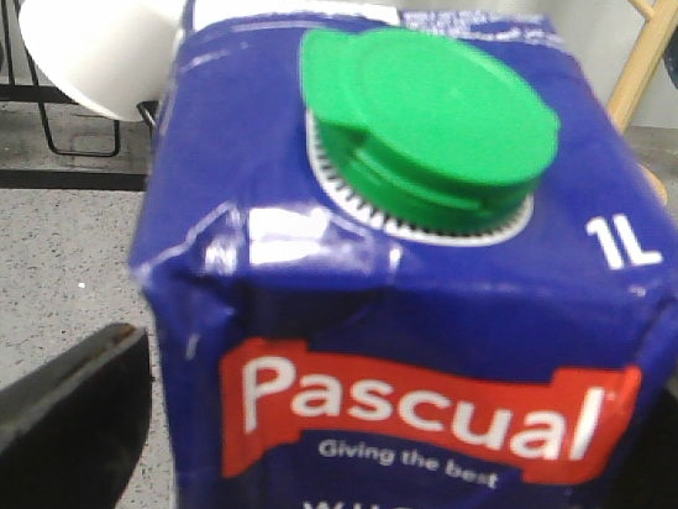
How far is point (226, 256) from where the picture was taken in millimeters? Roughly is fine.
61 mm
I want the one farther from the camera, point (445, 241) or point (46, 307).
point (46, 307)
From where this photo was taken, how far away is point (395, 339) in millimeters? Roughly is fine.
65 mm
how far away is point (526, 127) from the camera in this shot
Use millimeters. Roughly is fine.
65 mm
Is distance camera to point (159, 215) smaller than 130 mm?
yes
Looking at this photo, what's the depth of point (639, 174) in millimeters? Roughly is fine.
74 mm
